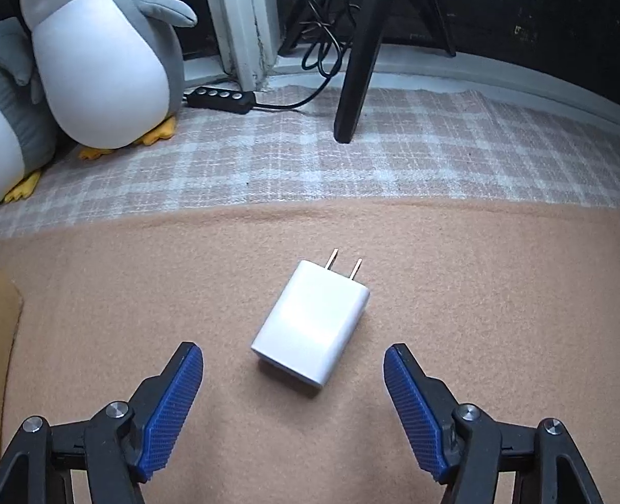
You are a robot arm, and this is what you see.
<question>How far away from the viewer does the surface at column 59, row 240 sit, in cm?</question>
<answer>Around 19.0cm.</answer>
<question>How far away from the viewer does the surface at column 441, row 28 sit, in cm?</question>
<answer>Around 25.7cm.</answer>
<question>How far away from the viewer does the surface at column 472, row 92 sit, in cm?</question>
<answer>Around 26.5cm.</answer>
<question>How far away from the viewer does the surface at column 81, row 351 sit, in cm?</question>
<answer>Around 14.5cm.</answer>
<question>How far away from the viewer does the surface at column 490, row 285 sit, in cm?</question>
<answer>Around 16.0cm.</answer>
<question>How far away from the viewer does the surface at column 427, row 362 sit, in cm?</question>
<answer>Around 14.0cm.</answer>
